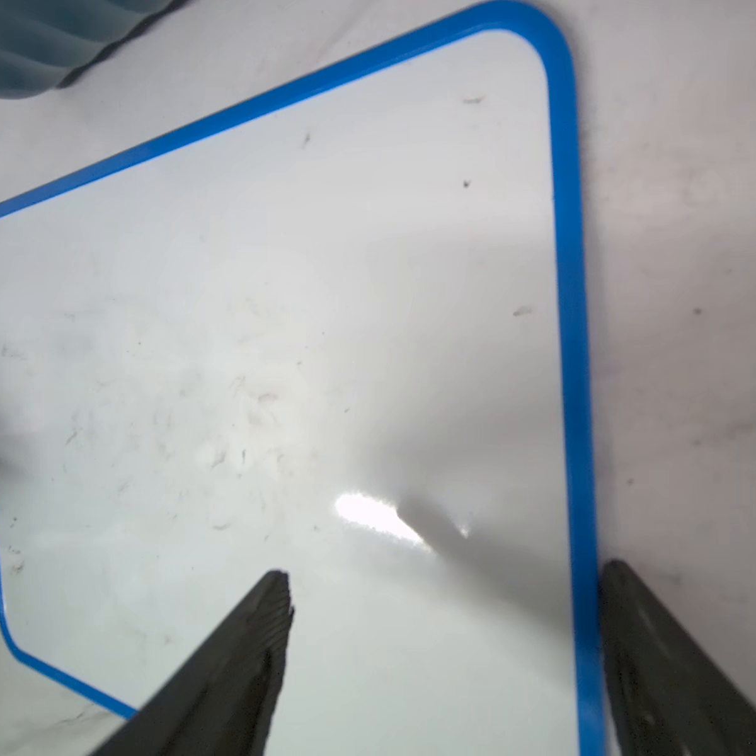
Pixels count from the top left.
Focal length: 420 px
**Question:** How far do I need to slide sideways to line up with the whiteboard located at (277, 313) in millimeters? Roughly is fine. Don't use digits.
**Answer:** fifty-two millimetres left

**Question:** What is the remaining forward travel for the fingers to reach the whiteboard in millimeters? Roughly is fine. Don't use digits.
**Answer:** sixty-six millimetres

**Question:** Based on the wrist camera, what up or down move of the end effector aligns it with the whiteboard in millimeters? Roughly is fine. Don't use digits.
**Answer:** forty-one millimetres up

